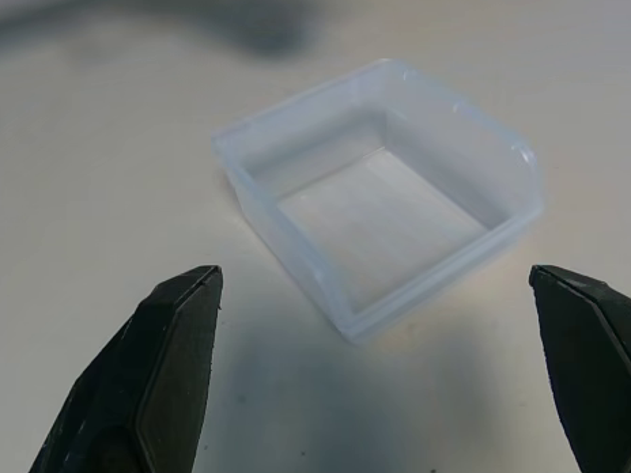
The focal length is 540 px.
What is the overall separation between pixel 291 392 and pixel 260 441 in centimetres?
2.1

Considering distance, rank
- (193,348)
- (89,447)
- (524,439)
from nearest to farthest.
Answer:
(89,447), (193,348), (524,439)

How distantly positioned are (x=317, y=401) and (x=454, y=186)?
12.0 centimetres

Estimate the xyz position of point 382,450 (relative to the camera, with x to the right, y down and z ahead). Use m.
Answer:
(0.023, 0.072, 0.178)

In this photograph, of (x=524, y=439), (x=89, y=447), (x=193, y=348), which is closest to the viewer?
(x=89, y=447)

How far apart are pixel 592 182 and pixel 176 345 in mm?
222

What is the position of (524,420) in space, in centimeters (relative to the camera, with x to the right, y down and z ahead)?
(7.1, 6.3, 17.8)

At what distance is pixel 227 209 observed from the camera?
258 mm

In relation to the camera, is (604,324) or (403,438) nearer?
(604,324)

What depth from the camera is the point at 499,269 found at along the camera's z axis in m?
0.220

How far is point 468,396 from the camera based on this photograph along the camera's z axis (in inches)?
7.36

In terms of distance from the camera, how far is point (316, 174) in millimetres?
267

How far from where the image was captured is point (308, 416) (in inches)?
7.48

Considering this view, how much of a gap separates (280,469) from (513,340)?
0.319 feet

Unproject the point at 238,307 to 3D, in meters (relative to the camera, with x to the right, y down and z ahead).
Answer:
(-0.032, 0.030, 0.226)

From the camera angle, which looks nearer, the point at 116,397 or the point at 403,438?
the point at 116,397

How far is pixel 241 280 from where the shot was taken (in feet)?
0.765

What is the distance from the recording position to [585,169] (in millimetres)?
253

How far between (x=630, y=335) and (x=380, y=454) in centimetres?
11.2

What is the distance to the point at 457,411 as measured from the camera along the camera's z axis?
0.603ft

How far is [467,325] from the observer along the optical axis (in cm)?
20.7

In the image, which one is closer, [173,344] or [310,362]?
[173,344]
